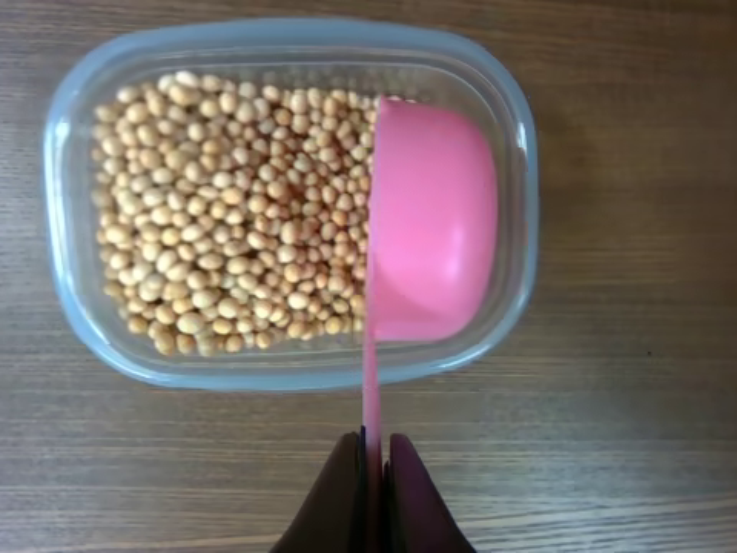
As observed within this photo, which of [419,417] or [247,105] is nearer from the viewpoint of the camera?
[247,105]

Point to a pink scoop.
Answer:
(427, 223)

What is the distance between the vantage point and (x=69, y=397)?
9.24 inches

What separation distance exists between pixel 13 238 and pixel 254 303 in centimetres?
13.1

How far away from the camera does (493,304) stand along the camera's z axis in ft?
0.57

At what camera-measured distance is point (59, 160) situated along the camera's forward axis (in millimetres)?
155

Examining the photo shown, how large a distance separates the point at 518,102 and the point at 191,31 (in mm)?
107

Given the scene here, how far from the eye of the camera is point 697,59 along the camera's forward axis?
24.2 centimetres

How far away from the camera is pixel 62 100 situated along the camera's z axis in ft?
0.50

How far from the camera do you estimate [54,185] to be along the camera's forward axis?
0.15m

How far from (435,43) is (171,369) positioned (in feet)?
0.45

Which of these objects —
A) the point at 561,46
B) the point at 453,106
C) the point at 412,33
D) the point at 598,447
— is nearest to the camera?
the point at 412,33

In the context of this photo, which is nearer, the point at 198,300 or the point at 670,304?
the point at 198,300

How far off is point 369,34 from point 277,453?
19.2cm

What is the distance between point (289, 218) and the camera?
7.17 inches

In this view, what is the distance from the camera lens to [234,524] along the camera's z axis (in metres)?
0.25

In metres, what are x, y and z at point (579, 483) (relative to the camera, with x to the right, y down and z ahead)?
(0.112, 0.110, 0.261)

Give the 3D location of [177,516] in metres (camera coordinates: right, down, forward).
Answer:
(-0.094, 0.118, 0.245)
